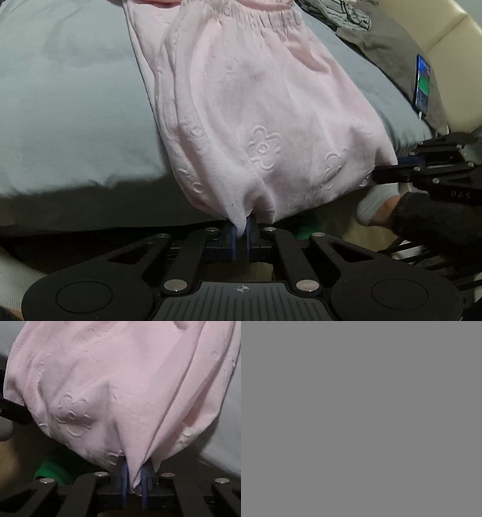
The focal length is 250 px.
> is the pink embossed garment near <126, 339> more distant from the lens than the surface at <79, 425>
Yep.
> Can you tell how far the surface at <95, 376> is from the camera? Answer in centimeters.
18.4 centimeters.
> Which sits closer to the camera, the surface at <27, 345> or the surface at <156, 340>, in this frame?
The surface at <156, 340>.
